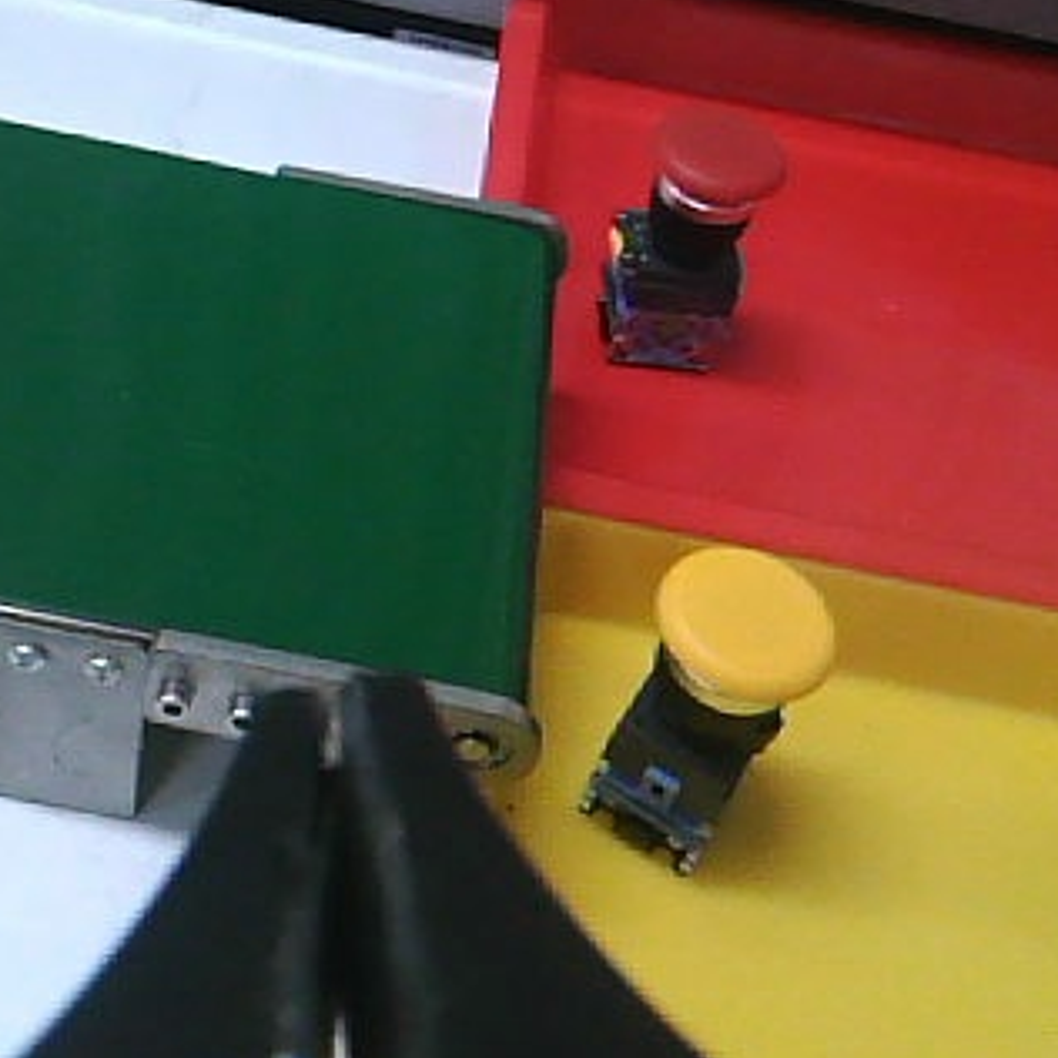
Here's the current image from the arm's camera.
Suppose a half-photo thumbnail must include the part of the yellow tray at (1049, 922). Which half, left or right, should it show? right
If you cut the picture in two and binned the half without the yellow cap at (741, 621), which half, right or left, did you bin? left
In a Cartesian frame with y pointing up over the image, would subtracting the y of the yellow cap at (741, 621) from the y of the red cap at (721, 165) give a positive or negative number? positive
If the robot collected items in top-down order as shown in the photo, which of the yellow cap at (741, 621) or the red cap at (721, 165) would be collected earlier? the red cap
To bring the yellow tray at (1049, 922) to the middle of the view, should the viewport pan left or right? right
